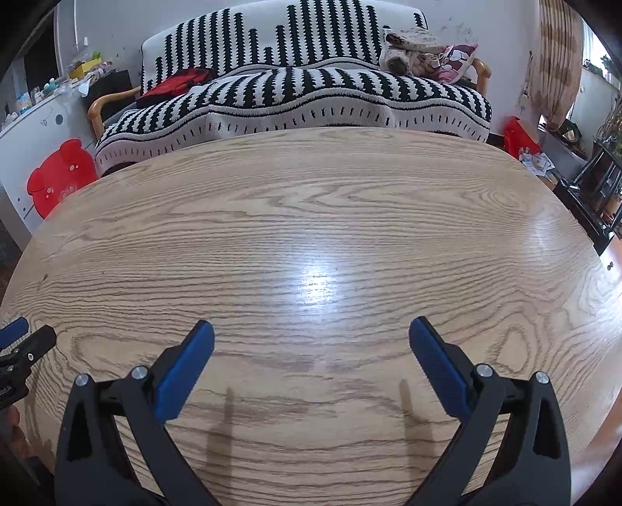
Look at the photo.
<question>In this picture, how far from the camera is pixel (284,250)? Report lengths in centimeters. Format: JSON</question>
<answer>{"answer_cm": 19.3}</answer>
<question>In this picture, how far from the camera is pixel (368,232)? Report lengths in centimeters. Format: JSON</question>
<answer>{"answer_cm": 20.2}</answer>
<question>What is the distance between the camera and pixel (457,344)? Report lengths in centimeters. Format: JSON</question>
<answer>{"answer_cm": 13.3}</answer>
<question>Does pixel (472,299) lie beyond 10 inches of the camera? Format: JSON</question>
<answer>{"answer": false}</answer>
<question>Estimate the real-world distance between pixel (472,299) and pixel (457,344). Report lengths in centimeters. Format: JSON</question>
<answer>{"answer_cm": 4.2}</answer>
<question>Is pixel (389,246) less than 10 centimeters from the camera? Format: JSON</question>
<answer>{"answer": false}</answer>
